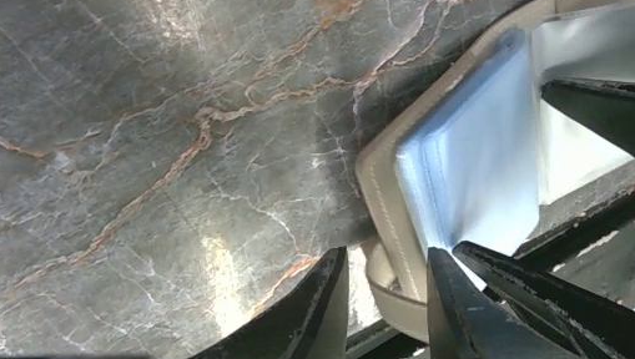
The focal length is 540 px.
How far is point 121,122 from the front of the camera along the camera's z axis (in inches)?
5.30

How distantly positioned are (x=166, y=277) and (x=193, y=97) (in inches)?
2.12

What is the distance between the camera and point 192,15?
0.430 ft

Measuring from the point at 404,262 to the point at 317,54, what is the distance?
0.08m

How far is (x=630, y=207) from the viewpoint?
33.7 cm

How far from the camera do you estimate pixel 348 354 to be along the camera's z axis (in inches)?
9.25

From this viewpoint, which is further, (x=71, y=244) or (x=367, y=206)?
(x=367, y=206)

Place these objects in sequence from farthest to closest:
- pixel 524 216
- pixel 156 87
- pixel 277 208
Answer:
pixel 524 216
pixel 277 208
pixel 156 87

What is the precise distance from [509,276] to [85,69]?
0.435 ft

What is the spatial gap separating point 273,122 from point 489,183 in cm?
8.7

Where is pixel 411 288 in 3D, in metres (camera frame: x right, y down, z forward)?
(0.035, 0.040, 0.196)

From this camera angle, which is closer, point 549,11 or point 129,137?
point 129,137

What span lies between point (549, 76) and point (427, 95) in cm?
6.0

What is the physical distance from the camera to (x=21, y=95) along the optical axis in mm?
121

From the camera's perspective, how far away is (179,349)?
0.18 meters

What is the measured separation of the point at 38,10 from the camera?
0.12 metres

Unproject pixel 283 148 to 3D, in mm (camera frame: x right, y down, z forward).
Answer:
(-9, -9, 162)

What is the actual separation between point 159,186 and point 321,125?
4.9cm

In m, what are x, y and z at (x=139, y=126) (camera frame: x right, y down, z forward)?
(-0.042, -0.013, 0.137)

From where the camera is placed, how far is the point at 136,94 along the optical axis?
0.13 m

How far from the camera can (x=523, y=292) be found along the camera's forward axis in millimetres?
168

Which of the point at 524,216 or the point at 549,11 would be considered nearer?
the point at 549,11

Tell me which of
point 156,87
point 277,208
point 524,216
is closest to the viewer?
point 156,87
